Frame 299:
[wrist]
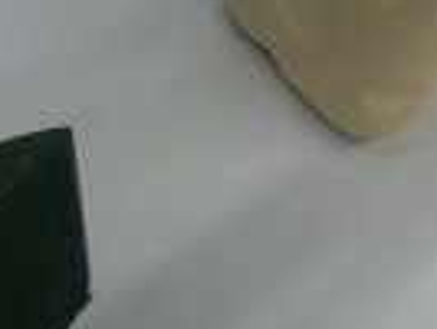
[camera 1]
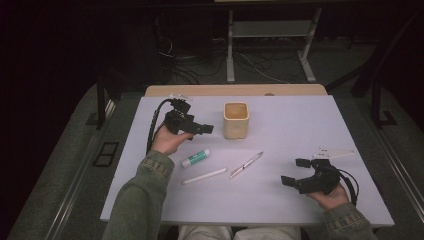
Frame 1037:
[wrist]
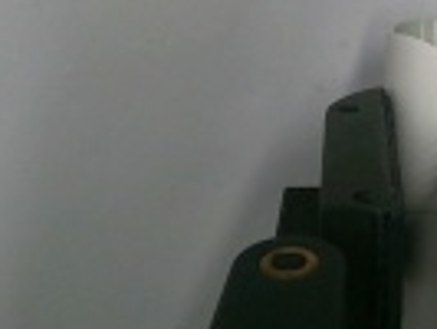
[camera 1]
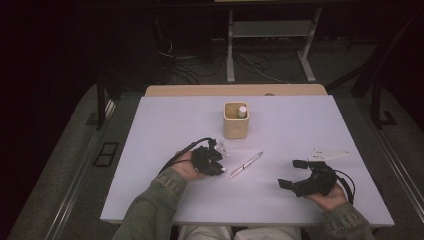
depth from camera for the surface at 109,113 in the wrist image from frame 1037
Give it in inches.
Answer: Along the camera's viewing axis, the surface at 109,113 in the wrist image from frame 1037 is 5 inches out.
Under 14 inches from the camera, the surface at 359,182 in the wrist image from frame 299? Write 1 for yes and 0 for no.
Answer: 1
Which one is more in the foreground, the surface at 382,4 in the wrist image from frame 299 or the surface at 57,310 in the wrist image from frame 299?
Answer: Between the surface at 382,4 in the wrist image from frame 299 and the surface at 57,310 in the wrist image from frame 299, the one more in the foreground is the surface at 57,310 in the wrist image from frame 299.
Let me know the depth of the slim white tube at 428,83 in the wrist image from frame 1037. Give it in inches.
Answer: The slim white tube at 428,83 in the wrist image from frame 1037 sits 3 inches from the camera.
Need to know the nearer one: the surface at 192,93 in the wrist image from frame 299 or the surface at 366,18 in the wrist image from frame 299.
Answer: Looking at the surface at 192,93 in the wrist image from frame 299 and the surface at 366,18 in the wrist image from frame 299, the camera sits closer to the surface at 366,18 in the wrist image from frame 299.
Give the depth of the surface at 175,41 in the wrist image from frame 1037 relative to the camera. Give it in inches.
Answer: The photo places the surface at 175,41 in the wrist image from frame 1037 at a depth of 5 inches.
